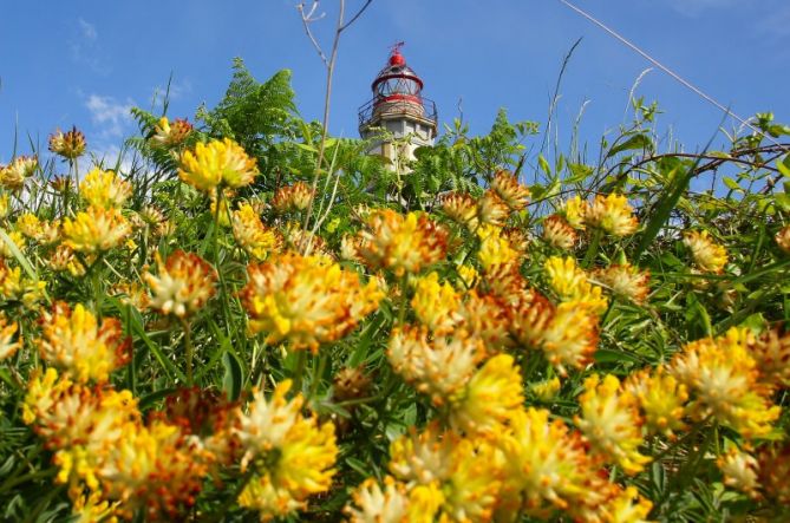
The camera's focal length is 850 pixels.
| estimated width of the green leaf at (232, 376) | 0.7 centimetres. |
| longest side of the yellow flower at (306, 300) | 3.9 centimetres. |
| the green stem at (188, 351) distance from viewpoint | 27.0 centimetres. |
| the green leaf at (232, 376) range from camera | 28.6 centimetres. |
